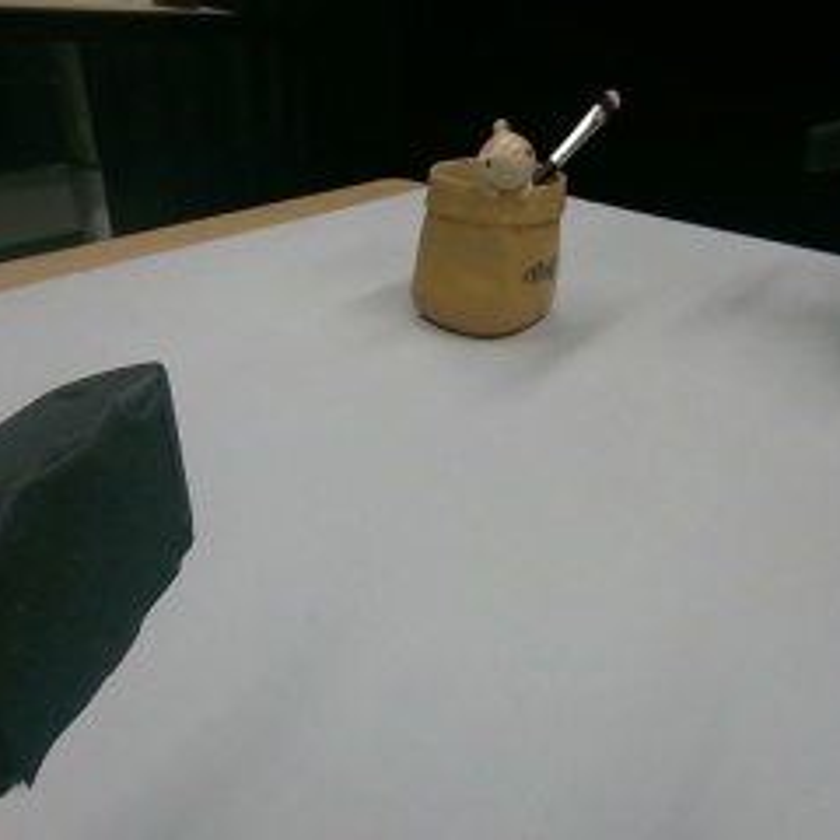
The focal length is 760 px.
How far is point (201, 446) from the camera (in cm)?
29.8
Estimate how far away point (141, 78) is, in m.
2.22
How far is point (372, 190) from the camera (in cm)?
74.1
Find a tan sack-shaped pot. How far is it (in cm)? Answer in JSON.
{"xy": [488, 250], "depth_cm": 38.6}
